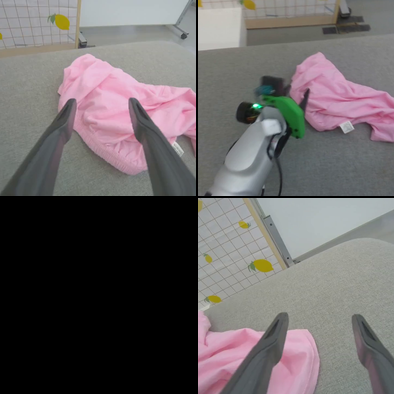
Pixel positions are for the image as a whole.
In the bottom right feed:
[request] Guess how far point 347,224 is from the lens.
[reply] 1.050 metres
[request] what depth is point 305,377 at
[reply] 0.181 metres
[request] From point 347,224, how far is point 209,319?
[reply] 0.998 metres
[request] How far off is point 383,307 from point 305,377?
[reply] 0.144 metres
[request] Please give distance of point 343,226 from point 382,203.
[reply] 0.294 metres
